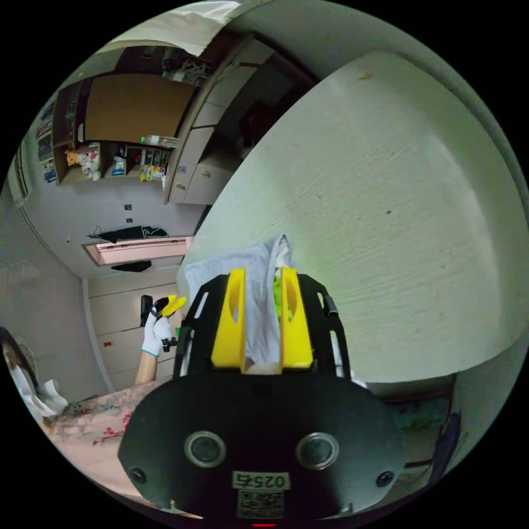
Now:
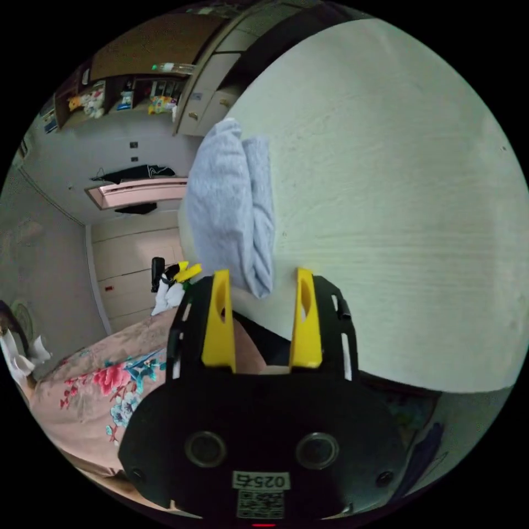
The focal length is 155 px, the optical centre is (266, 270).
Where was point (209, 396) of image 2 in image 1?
on the gripper
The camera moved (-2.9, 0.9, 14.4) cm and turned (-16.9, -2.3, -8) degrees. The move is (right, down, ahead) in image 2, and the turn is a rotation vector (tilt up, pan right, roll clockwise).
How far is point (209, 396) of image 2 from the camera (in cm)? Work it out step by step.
Same point in image 1: it moves with the camera, so can't triangulate
Depth ≈ 4.1 cm
